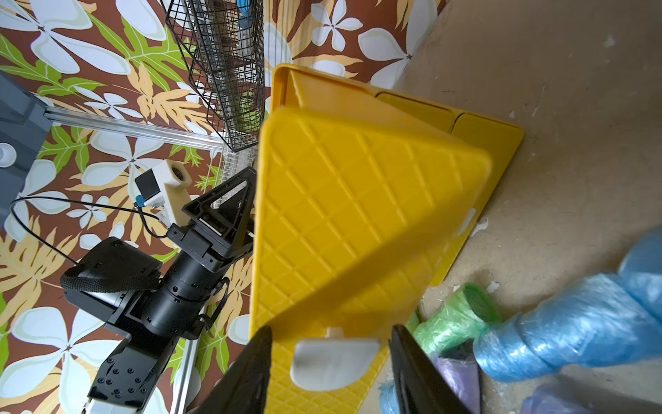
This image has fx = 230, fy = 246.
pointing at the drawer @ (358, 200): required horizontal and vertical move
Just 0.3 inches to the right and 2.3 inches up.
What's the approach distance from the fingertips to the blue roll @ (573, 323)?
Estimated 1.3 inches.
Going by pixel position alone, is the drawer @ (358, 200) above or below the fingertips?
In the image, the drawer @ (358, 200) is above the fingertips.
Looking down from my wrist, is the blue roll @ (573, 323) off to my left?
No
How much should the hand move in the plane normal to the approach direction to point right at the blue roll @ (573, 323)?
In the gripper's own frame, pointing the fingers straight at the blue roll @ (573, 323) calls for a shift of 5.7 inches to the right and 1.3 inches down.
